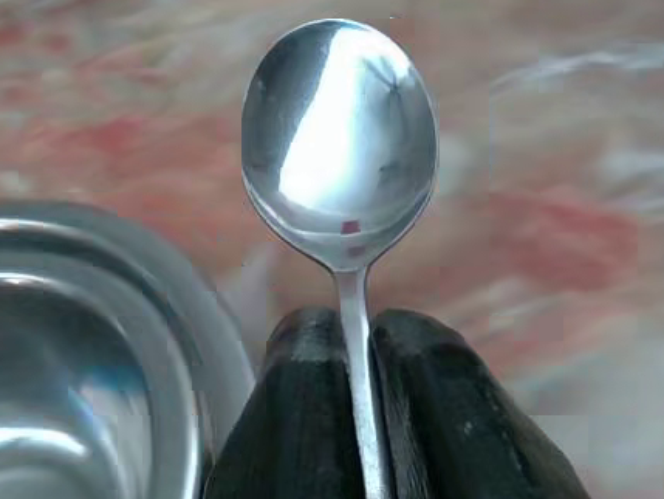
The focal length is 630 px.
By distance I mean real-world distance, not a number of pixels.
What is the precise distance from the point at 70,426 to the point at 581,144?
18.8cm

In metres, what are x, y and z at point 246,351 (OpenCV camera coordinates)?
(-0.016, 0.019, 0.114)

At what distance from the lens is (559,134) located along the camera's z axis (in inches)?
9.01

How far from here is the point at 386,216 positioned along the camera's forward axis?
121 mm

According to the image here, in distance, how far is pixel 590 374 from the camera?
0.515ft

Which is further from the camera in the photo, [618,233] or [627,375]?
[618,233]

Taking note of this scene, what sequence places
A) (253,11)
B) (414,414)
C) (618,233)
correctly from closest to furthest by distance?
(414,414)
(618,233)
(253,11)

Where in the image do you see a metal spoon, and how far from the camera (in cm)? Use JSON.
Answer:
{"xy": [338, 137], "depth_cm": 12.5}

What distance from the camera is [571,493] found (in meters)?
0.061

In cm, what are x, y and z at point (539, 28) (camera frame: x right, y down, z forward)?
(9.3, -9.9, 28.8)

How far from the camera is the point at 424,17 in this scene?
0.309m

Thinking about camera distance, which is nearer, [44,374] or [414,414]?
[414,414]

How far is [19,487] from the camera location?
135 millimetres

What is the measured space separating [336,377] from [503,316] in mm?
109

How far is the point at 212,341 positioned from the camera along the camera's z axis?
114mm

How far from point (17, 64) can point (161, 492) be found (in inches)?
12.42

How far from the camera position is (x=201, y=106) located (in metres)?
0.274

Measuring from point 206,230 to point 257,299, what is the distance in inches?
1.62
